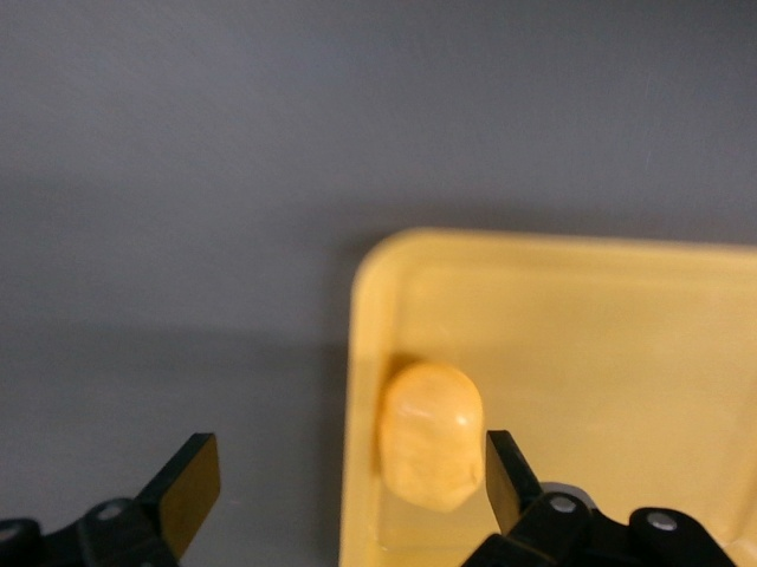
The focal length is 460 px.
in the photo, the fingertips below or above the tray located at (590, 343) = below
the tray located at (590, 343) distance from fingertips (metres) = 0.180
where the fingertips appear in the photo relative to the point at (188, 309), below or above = below
